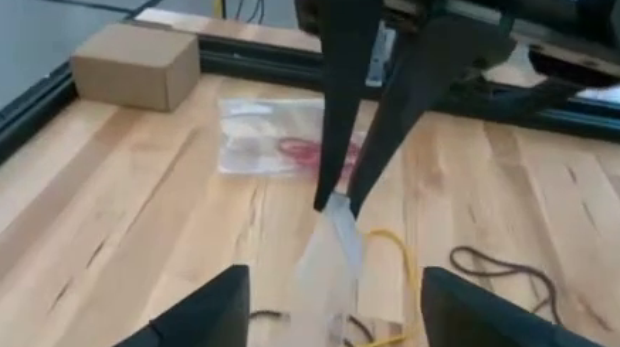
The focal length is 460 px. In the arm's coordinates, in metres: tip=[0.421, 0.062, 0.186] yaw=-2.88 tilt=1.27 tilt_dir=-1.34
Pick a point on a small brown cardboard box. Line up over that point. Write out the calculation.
Small brown cardboard box: pixel (135, 64)
Going straight down, the gripper lands: below the image
Gap right in the image ≈ -0.165 m
Gap up in the image ≈ 0.391 m
Image right, in the arm's axes = (cos(yaw), sin(yaw)) = (cos(-2.88), sin(-2.88)) = (-0.966, -0.259)
Image up, in the arm's axes = (-sin(yaw), cos(yaw)) = (0.259, -0.966)
Move = gap right × image right + gap up × image up = -0.165 × (-0.966, -0.259) + 0.391 × (0.259, -0.966) = (0.261, -0.335) m
Goal = tip + move = (0.421, 0.062) + (0.261, -0.335) = (0.682, -0.273) m
Distance to move = √(0.261² + (-0.335)²) = 0.425 m
Lined up before moving (within 0.02 m)? 0.425 ≥ 0.02, so no
